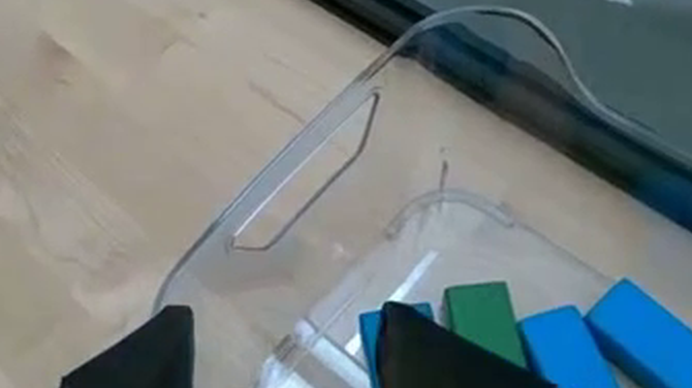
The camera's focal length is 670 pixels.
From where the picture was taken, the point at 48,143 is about 34.1 centimetres away.
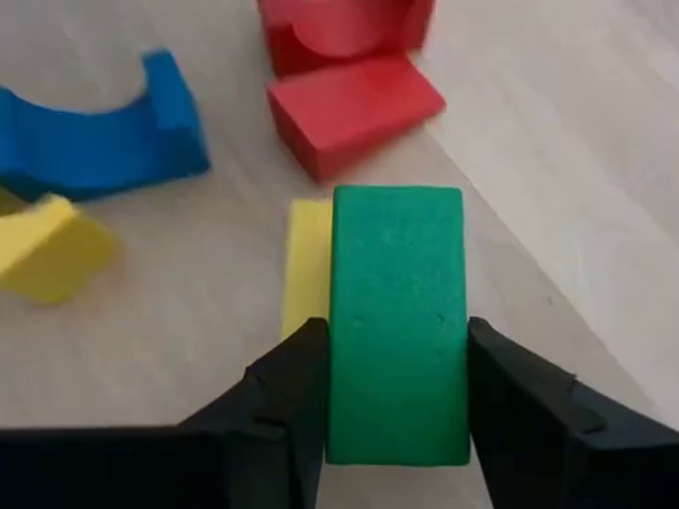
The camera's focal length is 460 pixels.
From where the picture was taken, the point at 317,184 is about 16.4 centimetres away.
